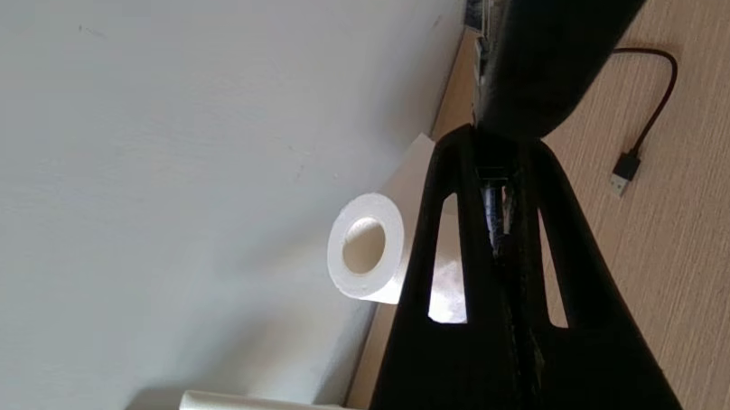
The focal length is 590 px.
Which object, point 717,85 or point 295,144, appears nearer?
point 717,85

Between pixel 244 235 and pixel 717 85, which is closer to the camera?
pixel 717 85

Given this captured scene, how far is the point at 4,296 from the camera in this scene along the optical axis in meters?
0.372

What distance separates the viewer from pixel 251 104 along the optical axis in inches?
17.30

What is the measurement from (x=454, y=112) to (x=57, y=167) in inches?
12.62

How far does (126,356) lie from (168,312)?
3.7 centimetres

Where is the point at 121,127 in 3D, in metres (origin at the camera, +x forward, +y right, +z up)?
(0.392, -0.152, 0.050)

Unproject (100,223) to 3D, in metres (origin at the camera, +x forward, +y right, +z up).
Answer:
(0.394, -0.164, -0.011)

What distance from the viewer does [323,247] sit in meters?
0.498

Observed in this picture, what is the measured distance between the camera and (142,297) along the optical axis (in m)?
0.418

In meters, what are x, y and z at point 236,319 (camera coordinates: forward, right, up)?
(0.462, -0.094, -0.085)

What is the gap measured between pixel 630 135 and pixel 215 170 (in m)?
0.302

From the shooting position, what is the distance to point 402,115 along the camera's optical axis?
52.4cm

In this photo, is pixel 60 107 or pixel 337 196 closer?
pixel 60 107

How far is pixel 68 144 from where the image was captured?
376 mm

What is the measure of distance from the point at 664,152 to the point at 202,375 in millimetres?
370

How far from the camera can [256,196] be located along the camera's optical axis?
454 millimetres

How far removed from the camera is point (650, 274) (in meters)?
0.379

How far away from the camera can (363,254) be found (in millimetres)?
453

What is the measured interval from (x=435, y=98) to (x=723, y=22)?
0.250 m

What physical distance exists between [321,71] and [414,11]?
0.362 feet
